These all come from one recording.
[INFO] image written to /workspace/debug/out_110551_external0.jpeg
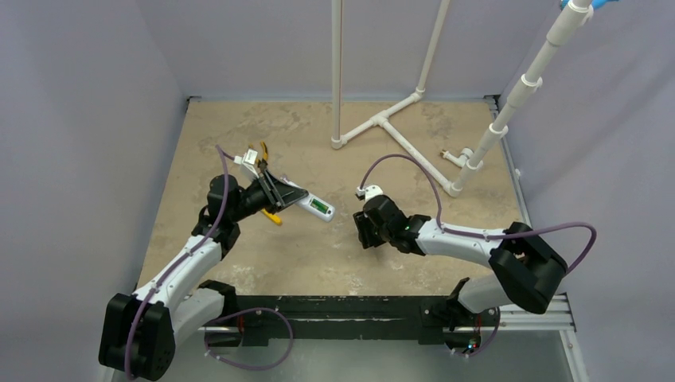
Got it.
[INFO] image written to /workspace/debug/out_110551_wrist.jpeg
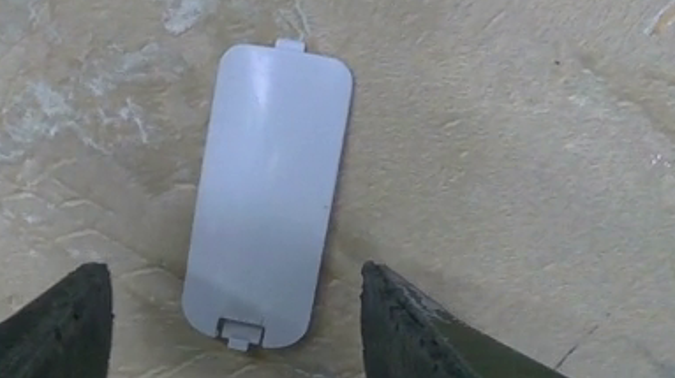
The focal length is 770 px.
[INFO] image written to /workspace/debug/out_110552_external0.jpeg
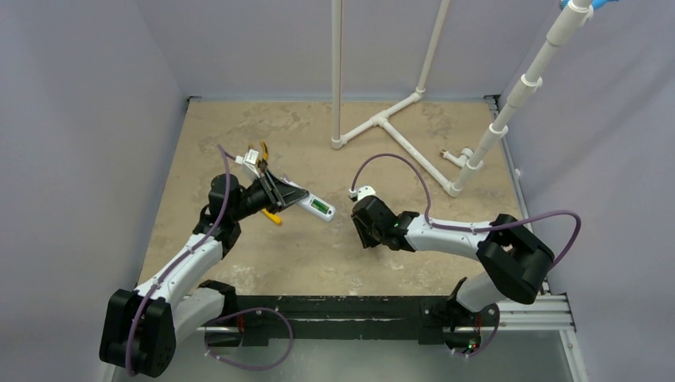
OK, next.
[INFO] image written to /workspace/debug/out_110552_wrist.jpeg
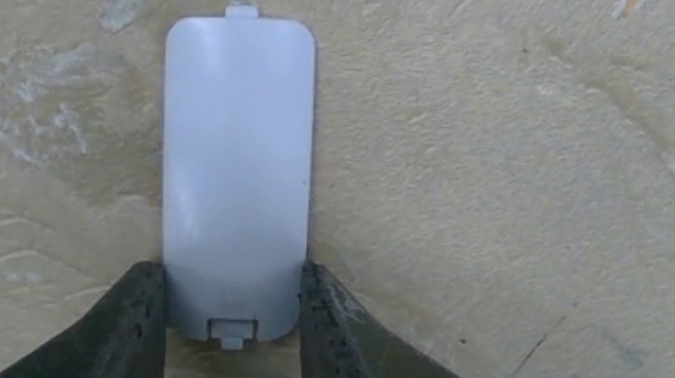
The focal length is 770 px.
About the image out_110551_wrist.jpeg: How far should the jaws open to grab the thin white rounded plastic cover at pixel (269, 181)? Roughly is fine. 28 millimetres
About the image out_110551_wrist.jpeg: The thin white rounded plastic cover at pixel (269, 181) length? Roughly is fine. 65 millimetres
